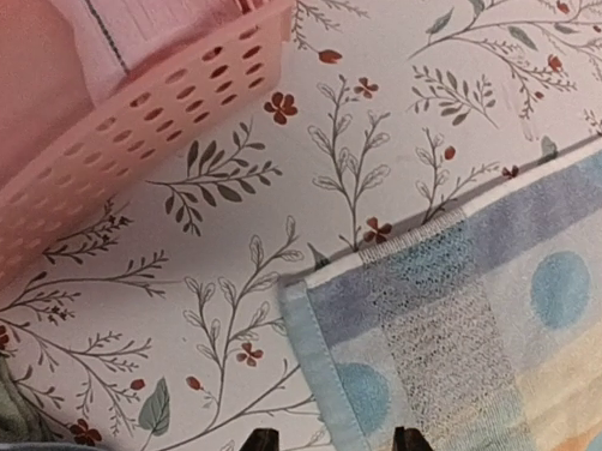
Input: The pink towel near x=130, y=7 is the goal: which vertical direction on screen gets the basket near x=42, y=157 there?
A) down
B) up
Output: B) up
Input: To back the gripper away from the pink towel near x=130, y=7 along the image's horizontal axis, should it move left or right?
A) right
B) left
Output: A) right
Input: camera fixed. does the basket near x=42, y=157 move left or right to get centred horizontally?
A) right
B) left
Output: A) right
